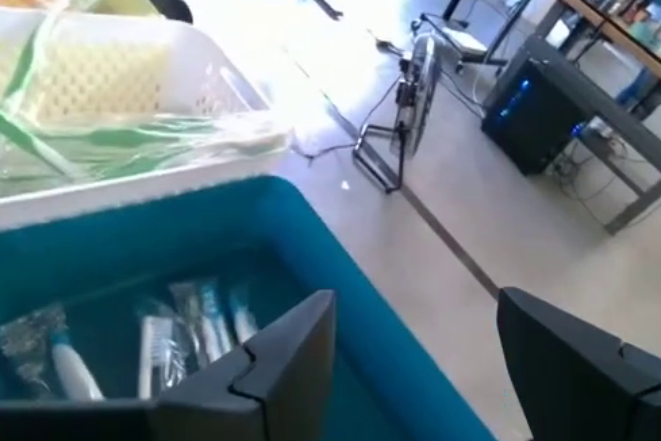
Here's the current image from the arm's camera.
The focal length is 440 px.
forward distance from fingertips along the gripper's axis to the blue bin at column 243, row 227 ... 7.8 inches
the blue bin at column 243, row 227 left or right of hand ... Left
